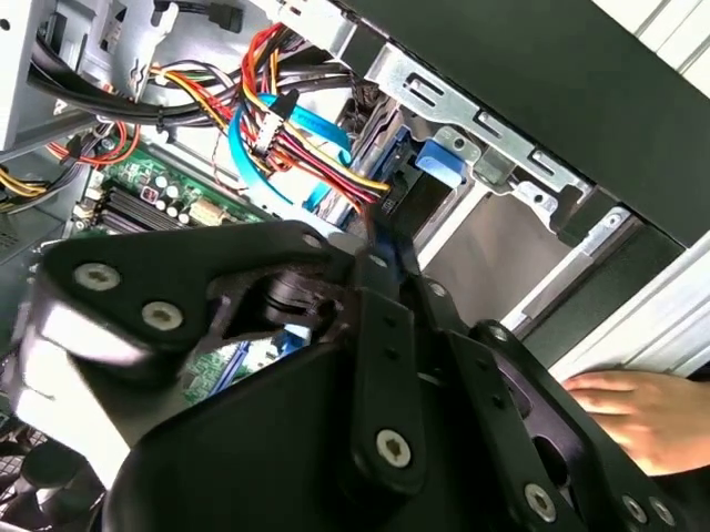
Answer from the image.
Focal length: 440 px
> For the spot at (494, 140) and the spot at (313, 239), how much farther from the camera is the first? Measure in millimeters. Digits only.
22
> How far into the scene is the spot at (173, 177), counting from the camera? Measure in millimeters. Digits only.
311
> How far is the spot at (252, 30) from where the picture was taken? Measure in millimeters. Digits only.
276
